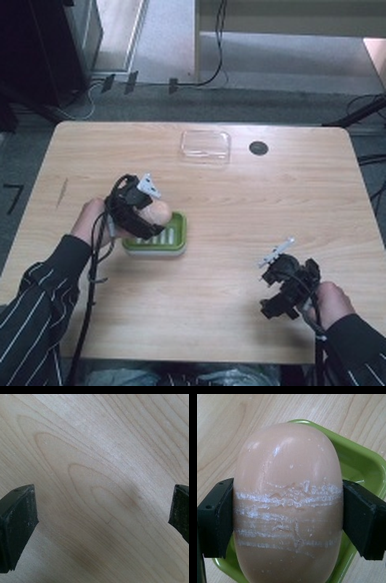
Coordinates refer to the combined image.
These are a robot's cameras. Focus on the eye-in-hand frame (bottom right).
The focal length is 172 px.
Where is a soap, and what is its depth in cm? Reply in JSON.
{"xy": [286, 500], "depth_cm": 7.2}
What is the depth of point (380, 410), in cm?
16.7
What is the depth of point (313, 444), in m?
0.077
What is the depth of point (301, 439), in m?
0.077
